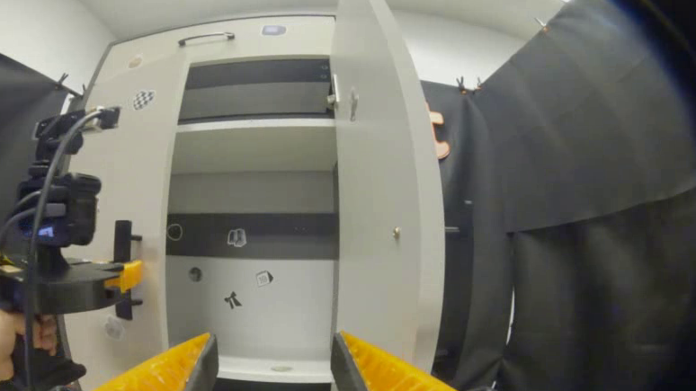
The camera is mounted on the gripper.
As far as I can tell, the point at <250, 365> is 42.1 cm from the camera.
The camera is separated from the point at <256, 235> by 67.1 cm.
The point at <298, 167> sits 64.9 cm from the camera.
Along the camera's viewing axis, the point at <218, 117> is 64.1 cm out.
The depth at the point at <479, 193> is 100.8 cm.
Between the point at <159, 219> and the point at <427, 60>, the one that comes first in depth is the point at <159, 219>.
Between the point at <250, 365> and the point at <427, 60>, the distance is 141.6 cm.
